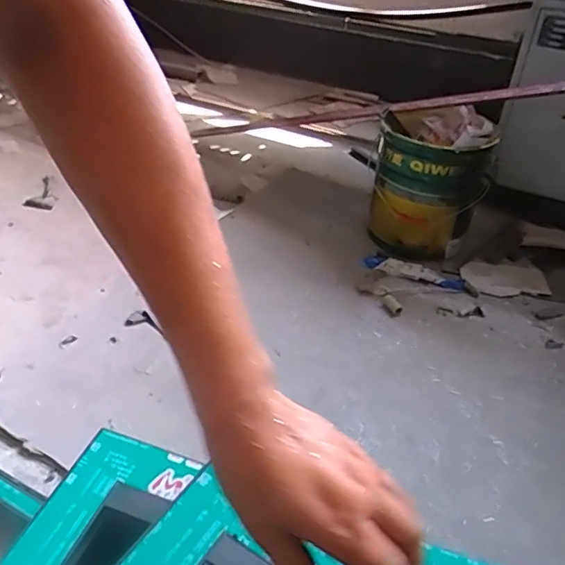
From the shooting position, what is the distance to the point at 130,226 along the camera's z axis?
29.0cm

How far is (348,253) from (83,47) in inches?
52.19

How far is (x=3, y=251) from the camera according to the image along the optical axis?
1462 mm

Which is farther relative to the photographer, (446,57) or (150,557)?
(446,57)

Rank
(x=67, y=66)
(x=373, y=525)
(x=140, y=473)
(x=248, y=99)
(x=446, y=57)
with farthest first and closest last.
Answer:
(x=248, y=99), (x=446, y=57), (x=140, y=473), (x=373, y=525), (x=67, y=66)

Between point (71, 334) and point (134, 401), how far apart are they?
239 millimetres

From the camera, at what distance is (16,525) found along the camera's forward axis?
886 millimetres

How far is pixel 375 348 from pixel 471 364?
203mm

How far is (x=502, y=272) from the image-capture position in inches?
57.82

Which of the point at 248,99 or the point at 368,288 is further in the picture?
the point at 248,99

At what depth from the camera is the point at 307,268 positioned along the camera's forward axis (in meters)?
1.53

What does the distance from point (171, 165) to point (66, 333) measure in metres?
1.01

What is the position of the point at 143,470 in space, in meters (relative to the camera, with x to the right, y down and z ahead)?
(-0.123, 0.166, 0.492)

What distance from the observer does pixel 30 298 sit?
128.1 centimetres

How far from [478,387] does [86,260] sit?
972 mm

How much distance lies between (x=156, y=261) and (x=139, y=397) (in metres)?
0.84

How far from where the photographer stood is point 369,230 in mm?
1542

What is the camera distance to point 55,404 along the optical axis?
1.03m

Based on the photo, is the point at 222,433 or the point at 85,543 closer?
the point at 222,433

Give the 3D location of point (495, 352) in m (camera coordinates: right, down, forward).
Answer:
(0.468, 0.153, 1.223)

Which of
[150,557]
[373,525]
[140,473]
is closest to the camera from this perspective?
[373,525]

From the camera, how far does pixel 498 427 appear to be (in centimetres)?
105.3

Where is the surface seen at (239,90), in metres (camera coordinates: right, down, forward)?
(-0.200, -0.884, 2.567)
